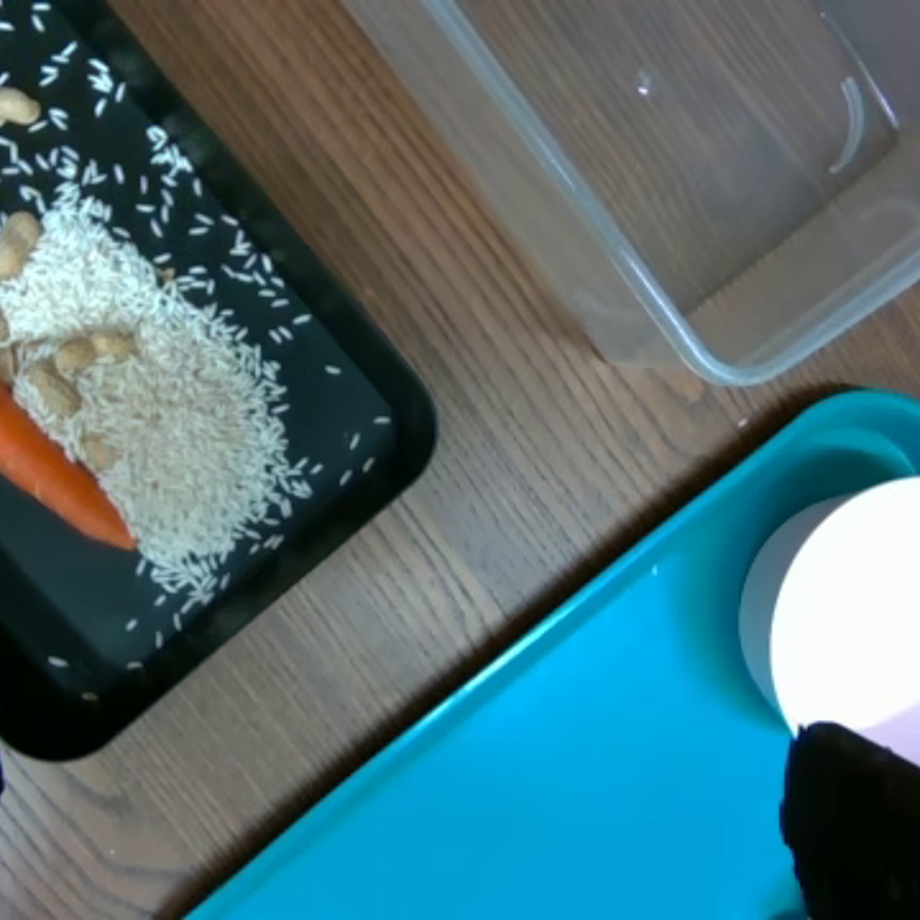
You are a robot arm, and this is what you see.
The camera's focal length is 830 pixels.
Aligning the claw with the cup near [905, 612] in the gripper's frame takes 21 centimeters right and 13 centimeters down.
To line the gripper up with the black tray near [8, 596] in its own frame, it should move 14 centimeters left and 11 centimeters down.
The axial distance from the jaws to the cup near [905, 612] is 20 centimeters.
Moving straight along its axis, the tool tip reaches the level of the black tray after 19 centimeters.
